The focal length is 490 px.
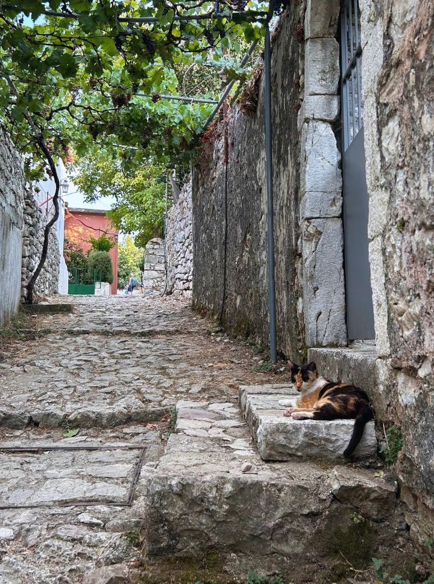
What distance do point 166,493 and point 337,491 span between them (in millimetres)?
735

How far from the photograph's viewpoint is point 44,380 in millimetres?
5156

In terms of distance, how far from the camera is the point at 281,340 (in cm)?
479

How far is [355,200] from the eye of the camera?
356 cm

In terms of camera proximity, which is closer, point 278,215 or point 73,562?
point 73,562

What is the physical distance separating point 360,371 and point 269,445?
0.70 m

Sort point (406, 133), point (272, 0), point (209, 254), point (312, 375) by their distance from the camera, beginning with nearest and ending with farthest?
point (406, 133) → point (312, 375) → point (272, 0) → point (209, 254)

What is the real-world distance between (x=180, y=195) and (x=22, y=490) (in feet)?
32.7

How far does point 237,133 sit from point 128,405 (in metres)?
4.26

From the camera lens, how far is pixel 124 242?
40875 millimetres

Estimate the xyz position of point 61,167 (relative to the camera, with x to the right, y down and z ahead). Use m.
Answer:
(-4.96, -3.96, 15.50)

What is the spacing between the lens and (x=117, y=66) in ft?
22.5

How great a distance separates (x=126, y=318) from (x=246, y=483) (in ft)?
23.6

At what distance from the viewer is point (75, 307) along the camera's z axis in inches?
394

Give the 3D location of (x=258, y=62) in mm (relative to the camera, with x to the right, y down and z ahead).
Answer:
(502, -2794, 5918)

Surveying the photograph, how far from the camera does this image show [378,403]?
2.42 meters

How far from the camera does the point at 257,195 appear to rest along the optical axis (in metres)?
5.75

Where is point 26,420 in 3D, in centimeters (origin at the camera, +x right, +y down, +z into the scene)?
(-159, 107, 406)

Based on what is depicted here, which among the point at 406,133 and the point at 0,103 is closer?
the point at 406,133

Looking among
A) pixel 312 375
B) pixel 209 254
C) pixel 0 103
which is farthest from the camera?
pixel 209 254

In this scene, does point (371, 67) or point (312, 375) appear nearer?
point (371, 67)

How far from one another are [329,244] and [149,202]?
13.3 meters

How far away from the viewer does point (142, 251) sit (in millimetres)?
42844
